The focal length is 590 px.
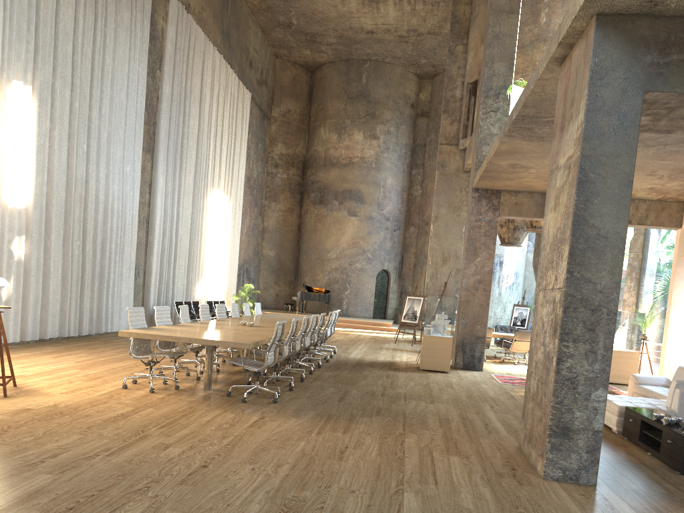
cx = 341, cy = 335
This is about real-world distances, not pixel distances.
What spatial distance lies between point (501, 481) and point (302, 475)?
5.42 ft

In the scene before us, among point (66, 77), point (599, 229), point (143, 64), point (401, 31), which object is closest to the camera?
point (599, 229)

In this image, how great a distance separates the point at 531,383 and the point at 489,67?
8.86 metres

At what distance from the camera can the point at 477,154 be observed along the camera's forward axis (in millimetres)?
12317

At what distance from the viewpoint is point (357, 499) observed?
163 inches

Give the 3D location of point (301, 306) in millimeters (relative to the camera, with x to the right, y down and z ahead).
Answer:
(-1746, -1251, 25362)

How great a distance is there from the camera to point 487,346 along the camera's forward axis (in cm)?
1477

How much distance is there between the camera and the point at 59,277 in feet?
37.0

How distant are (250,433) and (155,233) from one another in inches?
432

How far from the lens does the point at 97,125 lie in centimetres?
1222

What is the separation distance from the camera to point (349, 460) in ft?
16.7

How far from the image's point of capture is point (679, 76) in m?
4.69

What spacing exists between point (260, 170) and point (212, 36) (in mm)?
7339

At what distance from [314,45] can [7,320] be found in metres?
19.3

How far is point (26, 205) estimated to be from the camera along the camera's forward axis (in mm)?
10082

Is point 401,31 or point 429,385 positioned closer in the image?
point 429,385

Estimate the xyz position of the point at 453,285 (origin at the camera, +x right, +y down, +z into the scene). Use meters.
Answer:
(3.67, -1.66, 19.38)

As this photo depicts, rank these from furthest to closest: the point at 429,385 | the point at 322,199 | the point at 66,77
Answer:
1. the point at 322,199
2. the point at 66,77
3. the point at 429,385

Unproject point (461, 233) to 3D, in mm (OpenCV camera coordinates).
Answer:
(3909, -3358, 19244)

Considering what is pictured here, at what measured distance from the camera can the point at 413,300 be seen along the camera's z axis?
59.2 ft

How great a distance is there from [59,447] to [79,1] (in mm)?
9951

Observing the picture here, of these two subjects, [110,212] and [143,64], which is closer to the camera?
[110,212]

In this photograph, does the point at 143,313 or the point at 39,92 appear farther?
the point at 39,92
